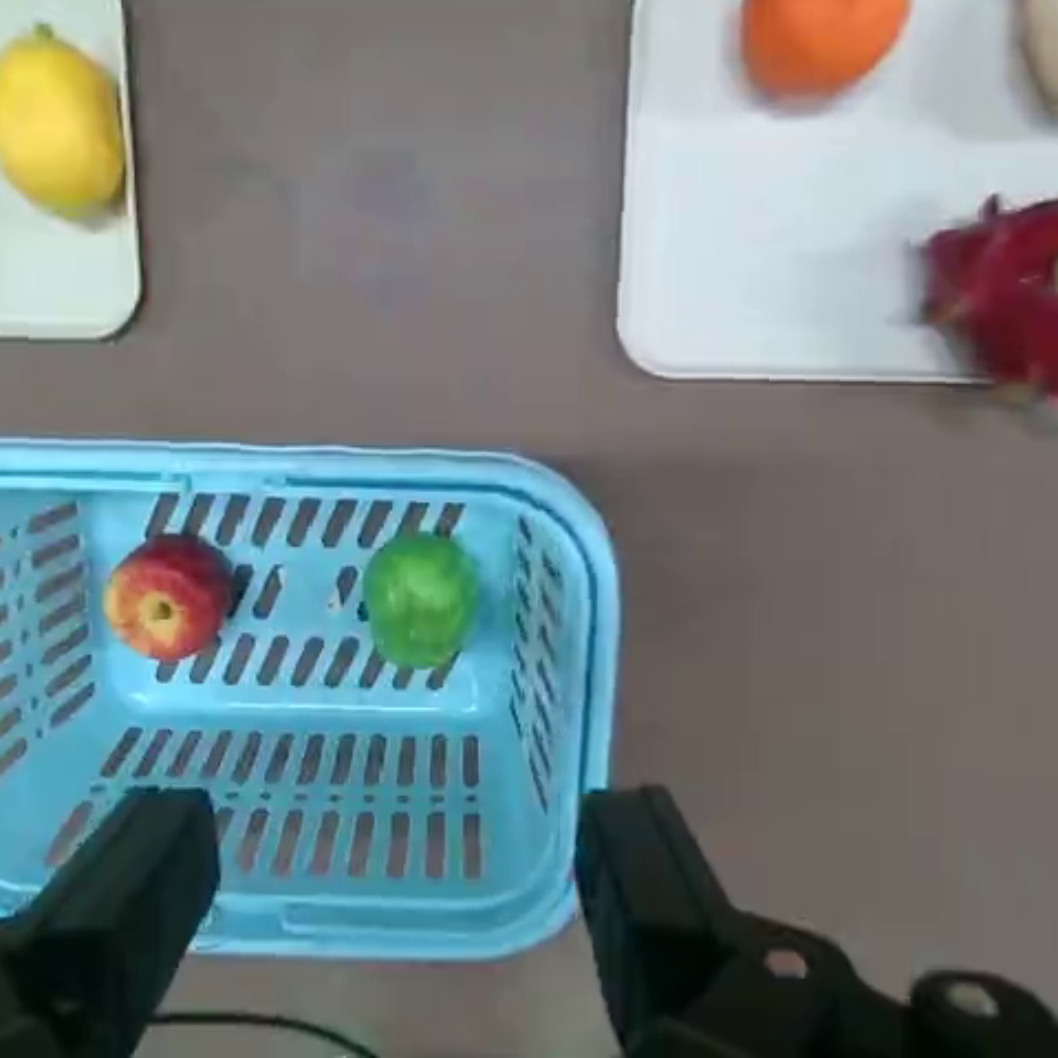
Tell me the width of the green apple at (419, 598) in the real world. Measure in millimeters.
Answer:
67 millimeters
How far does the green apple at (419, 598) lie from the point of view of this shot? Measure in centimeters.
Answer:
46.1 centimeters
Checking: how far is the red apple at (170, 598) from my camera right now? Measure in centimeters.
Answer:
47.1 centimeters
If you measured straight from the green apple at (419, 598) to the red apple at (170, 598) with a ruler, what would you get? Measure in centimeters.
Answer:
13.9 centimeters
